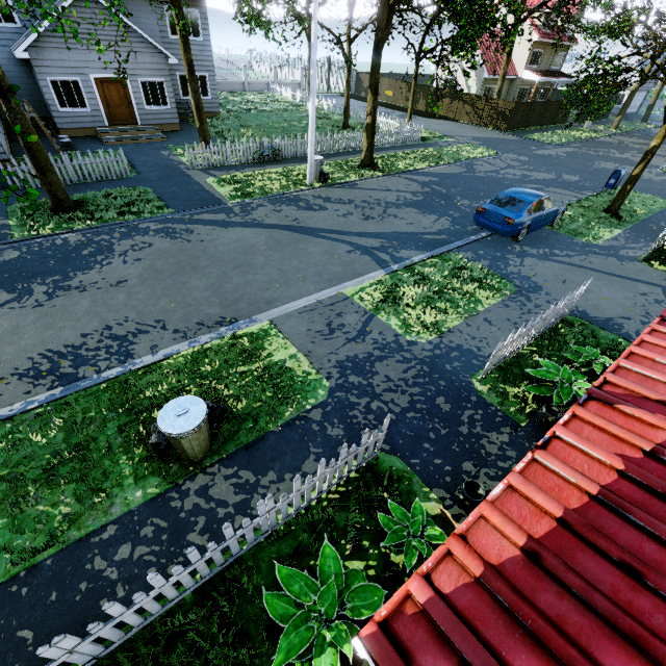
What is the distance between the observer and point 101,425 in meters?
5.66

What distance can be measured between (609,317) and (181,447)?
1063 centimetres

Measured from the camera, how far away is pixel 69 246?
9.94 meters

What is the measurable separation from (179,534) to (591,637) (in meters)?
4.75

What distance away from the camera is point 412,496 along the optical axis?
5023 mm

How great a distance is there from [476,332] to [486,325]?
48 centimetres

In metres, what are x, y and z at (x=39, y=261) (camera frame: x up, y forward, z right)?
(1.97, 9.21, -8.13)

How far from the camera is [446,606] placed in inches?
47.6

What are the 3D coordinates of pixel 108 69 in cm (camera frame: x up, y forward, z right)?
(1333, 1683, -1133)

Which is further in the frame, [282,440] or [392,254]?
[392,254]

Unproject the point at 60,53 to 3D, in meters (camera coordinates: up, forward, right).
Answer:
(13.08, 15.59, -12.74)

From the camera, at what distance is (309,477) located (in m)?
4.18

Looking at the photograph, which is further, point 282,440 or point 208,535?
point 282,440

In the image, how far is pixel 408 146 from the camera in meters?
22.3

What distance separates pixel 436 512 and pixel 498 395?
113 inches

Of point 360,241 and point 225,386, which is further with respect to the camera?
point 360,241

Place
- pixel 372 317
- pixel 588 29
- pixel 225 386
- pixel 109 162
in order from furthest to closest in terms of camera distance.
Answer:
pixel 588 29, pixel 109 162, pixel 372 317, pixel 225 386

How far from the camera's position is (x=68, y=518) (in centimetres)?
453

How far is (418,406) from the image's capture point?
634cm

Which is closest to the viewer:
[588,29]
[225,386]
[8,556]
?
[8,556]

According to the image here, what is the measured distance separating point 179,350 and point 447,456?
18.6 ft

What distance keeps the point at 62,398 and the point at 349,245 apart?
864 cm

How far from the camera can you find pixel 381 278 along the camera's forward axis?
9.91 metres
